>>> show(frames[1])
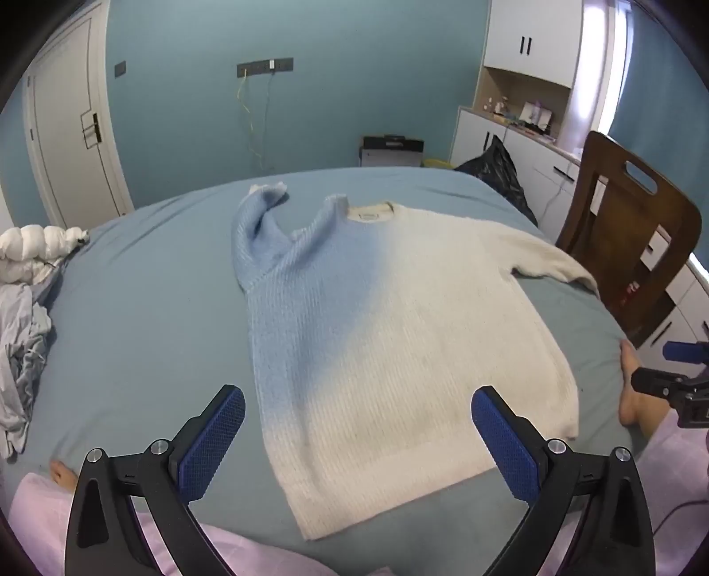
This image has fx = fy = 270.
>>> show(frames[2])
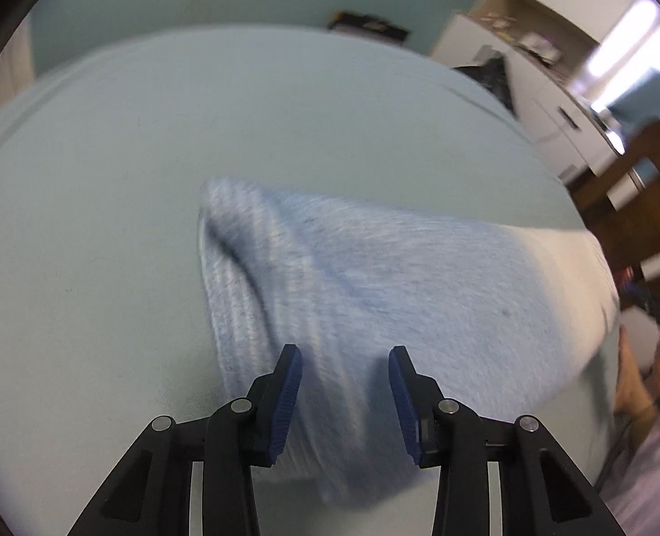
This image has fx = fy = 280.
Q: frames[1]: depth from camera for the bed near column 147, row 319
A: 441 mm
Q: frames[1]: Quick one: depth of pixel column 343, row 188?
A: 827 mm
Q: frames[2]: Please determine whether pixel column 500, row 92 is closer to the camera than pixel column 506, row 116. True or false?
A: False
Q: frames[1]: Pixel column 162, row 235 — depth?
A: 643 mm
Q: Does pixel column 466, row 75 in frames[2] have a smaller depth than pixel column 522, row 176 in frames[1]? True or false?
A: True
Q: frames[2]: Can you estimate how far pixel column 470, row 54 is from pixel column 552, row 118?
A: 719 mm
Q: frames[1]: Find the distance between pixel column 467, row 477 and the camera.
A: 296 mm
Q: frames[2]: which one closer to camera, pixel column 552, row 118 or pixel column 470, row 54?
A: Pixel column 552, row 118
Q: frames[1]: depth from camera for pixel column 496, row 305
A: 520 mm
